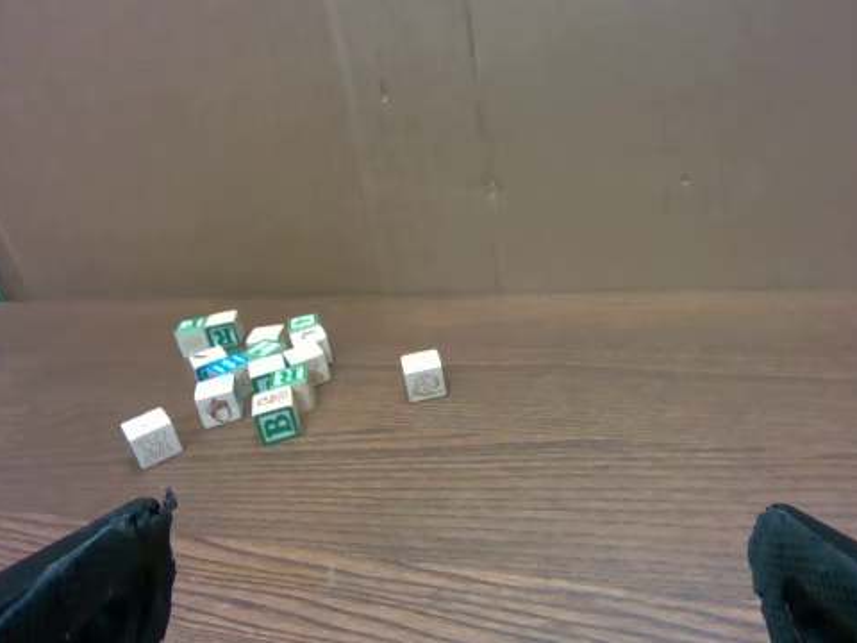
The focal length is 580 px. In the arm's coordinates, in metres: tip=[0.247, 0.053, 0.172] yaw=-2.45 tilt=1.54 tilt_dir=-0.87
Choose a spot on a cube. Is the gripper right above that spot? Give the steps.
Cube: at (149, 429)
Where the gripper would land: below the image
Gap right in the image ≈ -0.269 m
Gap up in the image ≈ 0.280 m
Image right, in the arm's axes = (cos(yaw), sin(yaw)) = (cos(-2.45), sin(-2.45)) = (-0.770, -0.638)
Image up, in the arm's axes = (-sin(yaw), cos(yaw)) = (0.638, -0.770)
Move = gap right * image right + gap up * image up = -0.269 * (-0.770, -0.638) + 0.280 * (0.638, -0.770) = (0.386, -0.044) m
New position = tip + move = (0.247, 0.053) + (0.386, -0.044) = (0.633, 0.009) m
Length of the move = sqrt(0.386^2 + (-0.044)^2) = 0.388 m
Lined up (within 0.02 m)? 0.388 >= 0.02, so no
